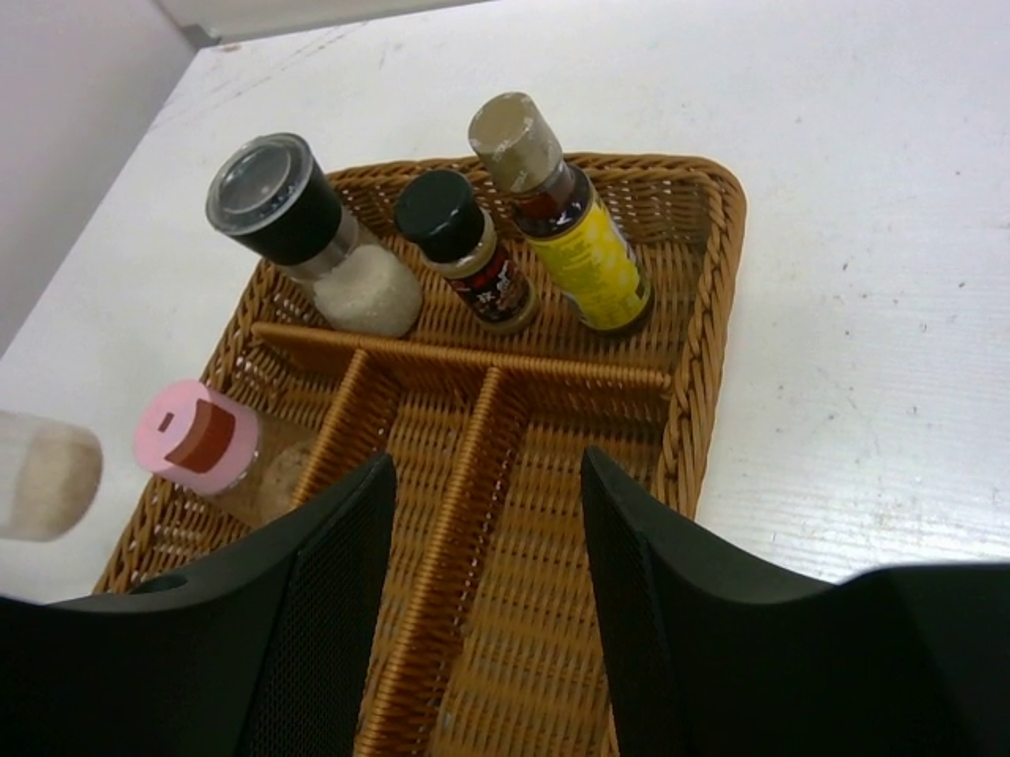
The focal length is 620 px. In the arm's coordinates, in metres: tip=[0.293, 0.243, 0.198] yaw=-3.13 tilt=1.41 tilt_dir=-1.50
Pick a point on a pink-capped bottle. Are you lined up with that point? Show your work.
Pink-capped bottle: at (240, 458)
Where the gripper would land if it went straight down: (632, 598)
Gap right in the image: about -0.159 m
Gap up in the image: about 0.060 m
Image right, in the arm's axes = (cos(yaw), sin(yaw)) = (cos(-3.13), sin(-3.13)) = (-1.000, -0.012)
Image up, in the arm's axes = (-sin(yaw), cos(yaw)) = (0.012, -1.000)
Move = gap right * image right + gap up * image up = -0.159 * (-1.000, -0.012) + 0.060 * (0.012, -1.000) = (0.160, -0.058) m
Goal = tip + move = (0.293, 0.243) + (0.160, -0.058) = (0.453, 0.185) m
Distance to move = sqrt(0.160^2 + (-0.058)^2) = 0.170 m
Lined up (within 0.02 m)? 0.170 >= 0.02, so no
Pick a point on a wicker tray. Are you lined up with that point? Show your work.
Wicker tray: at (485, 653)
Where the gripper would land if it went straight down: (632, 598)
Gap right in the image: about -0.072 m
Gap up in the image: about -0.021 m
Image right, in the arm's axes = (cos(yaw), sin(yaw)) = (cos(-3.13), sin(-3.13)) = (-1.000, -0.012)
Image up, in the arm's axes = (-sin(yaw), cos(yaw)) = (0.012, -1.000)
Move = gap right * image right + gap up * image up = -0.072 * (-1.000, -0.012) + (-0.021) * (0.012, -1.000) = (0.072, 0.022) m
Goal = tip + move = (0.293, 0.243) + (0.072, 0.022) = (0.365, 0.265) m
Distance to move = sqrt(0.072^2 + 0.022^2) = 0.075 m
Lined up (within 0.02 m)? 0.075 >= 0.02, so no
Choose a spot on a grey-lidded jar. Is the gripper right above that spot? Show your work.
Grey-lidded jar: at (272, 197)
Where the gripper would land if it went straight down: (632, 598)
Gap right in the image: about -0.125 m
Gap up in the image: about 0.169 m
Image right, in the arm's axes = (cos(yaw), sin(yaw)) = (cos(-3.13), sin(-3.13)) = (-1.000, -0.012)
Image up, in the arm's axes = (-sin(yaw), cos(yaw)) = (0.012, -1.000)
Move = gap right * image right + gap up * image up = -0.125 * (-1.000, -0.012) + 0.169 * (0.012, -1.000) = (0.127, -0.168) m
Goal = tip + move = (0.293, 0.243) + (0.127, -0.168) = (0.420, 0.075) m
Distance to move = sqrt(0.127^2 + (-0.168)^2) = 0.211 m
Lined up (within 0.02 m)? 0.211 >= 0.02, so no
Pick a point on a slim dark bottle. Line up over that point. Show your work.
Slim dark bottle: at (570, 229)
Where the gripper would land if it went straight down: (632, 598)
Gap right in the image: about 0.011 m, after correcting for the viewing angle (in raw pixels, the point is left of the landing spot)
Gap up in the image: about 0.129 m
Image right, in the arm's axes = (cos(yaw), sin(yaw)) = (cos(-3.13), sin(-3.13)) = (-1.000, -0.012)
Image up, in the arm's axes = (-sin(yaw), cos(yaw)) = (0.012, -1.000)
Move = gap right * image right + gap up * image up = 0.011 * (-1.000, -0.012) + 0.129 * (0.012, -1.000) = (-0.009, -0.129) m
Goal = tip + move = (0.293, 0.243) + (-0.009, -0.129) = (0.284, 0.114) m
Distance to move = sqrt((-0.009)^2 + (-0.129)^2) = 0.129 m
Lined up before moving (within 0.02 m)? 0.129 >= 0.02, so no
